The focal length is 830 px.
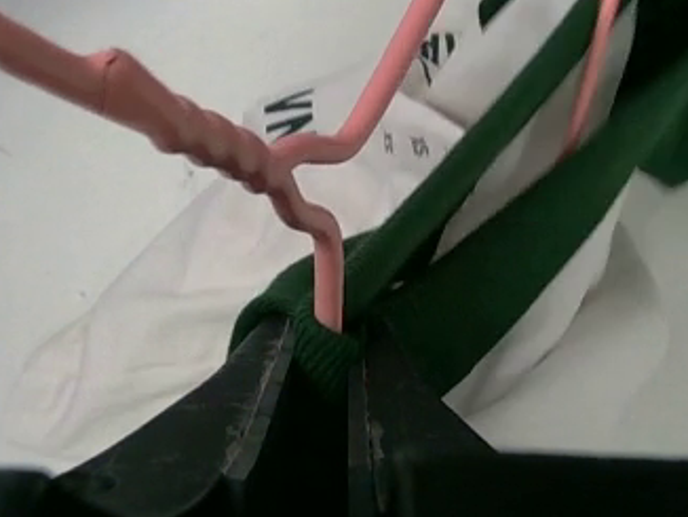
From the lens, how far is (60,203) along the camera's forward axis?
0.504 m

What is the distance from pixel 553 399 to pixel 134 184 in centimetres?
27.0

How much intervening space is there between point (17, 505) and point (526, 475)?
24mm

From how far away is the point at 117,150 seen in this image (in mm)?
502

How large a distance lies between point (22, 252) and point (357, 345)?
1.411 ft

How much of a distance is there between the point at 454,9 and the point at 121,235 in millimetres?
234

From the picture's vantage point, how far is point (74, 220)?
0.500 meters

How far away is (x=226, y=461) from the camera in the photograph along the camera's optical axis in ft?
0.272

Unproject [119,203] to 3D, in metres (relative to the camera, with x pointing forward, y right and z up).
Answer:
(0.494, -0.134, 0.033)

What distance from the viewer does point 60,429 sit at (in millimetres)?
476

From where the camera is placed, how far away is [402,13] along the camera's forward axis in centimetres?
47.3

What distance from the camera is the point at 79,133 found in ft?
1.676

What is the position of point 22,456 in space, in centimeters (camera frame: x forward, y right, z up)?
(47.8, -18.5, -11.4)

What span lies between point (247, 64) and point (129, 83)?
41.4 centimetres

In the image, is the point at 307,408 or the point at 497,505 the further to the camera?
the point at 307,408

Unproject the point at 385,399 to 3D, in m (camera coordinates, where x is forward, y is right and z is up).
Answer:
(0.100, 0.005, -0.017)

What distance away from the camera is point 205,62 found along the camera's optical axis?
498mm

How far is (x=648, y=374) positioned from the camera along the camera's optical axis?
40.5 cm

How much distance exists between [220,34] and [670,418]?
0.332 meters
